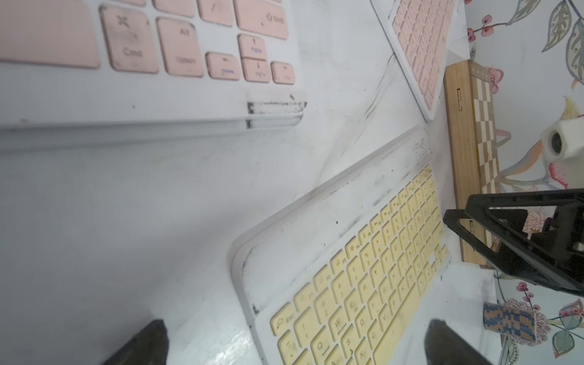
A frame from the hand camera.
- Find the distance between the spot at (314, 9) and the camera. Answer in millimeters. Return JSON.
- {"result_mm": 167}
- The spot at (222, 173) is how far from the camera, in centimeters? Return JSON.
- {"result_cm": 11.8}
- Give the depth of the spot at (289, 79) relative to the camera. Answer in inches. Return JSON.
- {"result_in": 5.2}
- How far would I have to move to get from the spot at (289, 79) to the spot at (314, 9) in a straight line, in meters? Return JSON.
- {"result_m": 0.066}
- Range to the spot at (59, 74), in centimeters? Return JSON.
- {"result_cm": 7.5}
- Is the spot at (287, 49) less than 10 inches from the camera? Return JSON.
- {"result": true}
